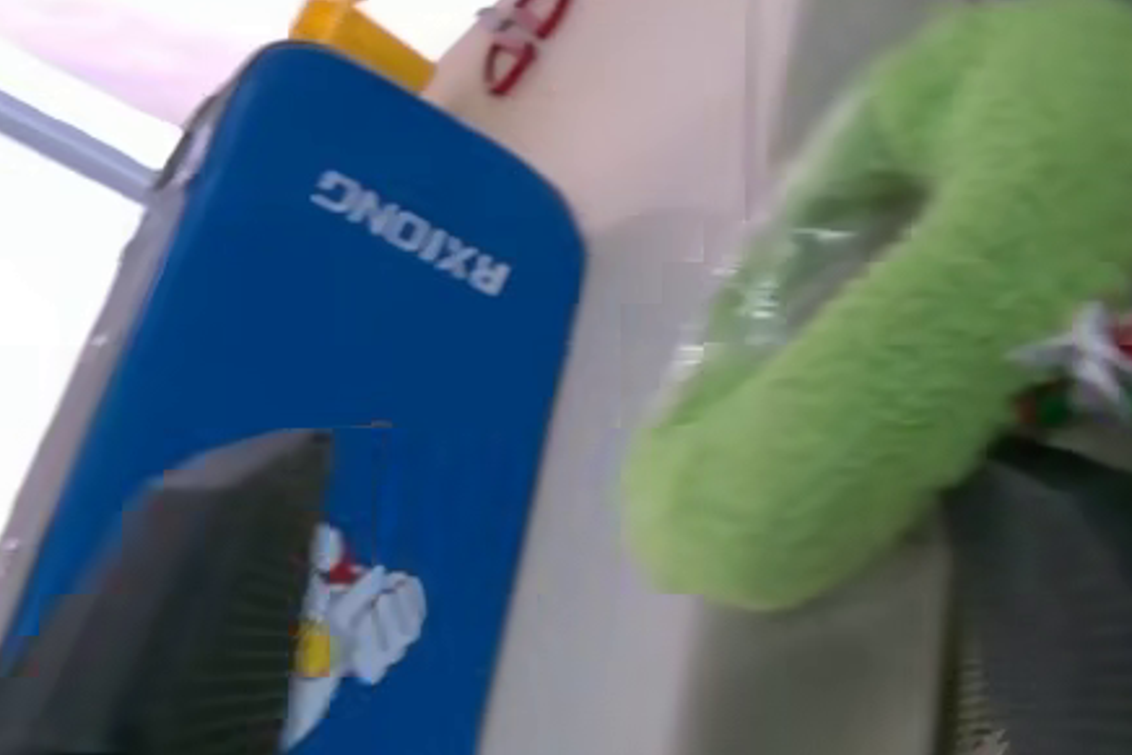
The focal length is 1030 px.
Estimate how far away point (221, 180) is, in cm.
40.1
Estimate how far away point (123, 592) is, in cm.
6.9
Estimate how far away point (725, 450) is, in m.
0.105
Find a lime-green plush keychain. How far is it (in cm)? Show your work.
Position in the image: (1032, 115)
Endpoints: (682, 594), (1130, 8)
Size in pixels = sqrt((1130 - 682)^2 + (594 - 8)^2) = 738 px
True size ≈ 7.5 cm
Distance from the camera = focal length * true size / size in pixels = 1030 * 7.5 / 738 = 10.5 cm
